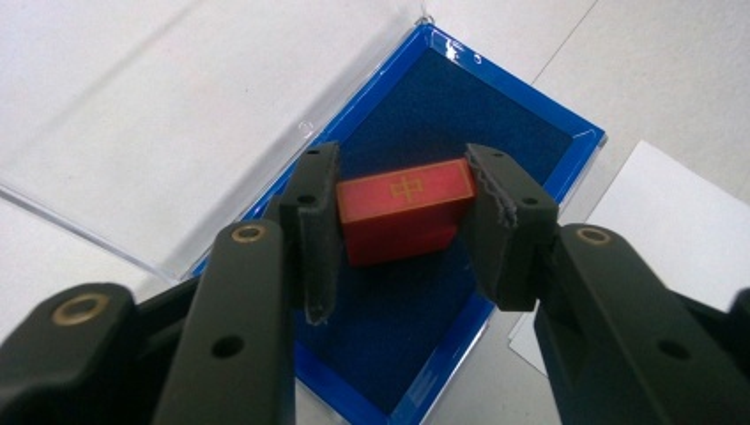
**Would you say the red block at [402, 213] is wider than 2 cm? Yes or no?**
yes

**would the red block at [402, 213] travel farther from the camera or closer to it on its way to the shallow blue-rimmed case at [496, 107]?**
farther

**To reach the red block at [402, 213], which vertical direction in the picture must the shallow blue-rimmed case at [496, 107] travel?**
down

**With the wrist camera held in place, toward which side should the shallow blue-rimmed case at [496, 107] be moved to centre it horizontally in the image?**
left

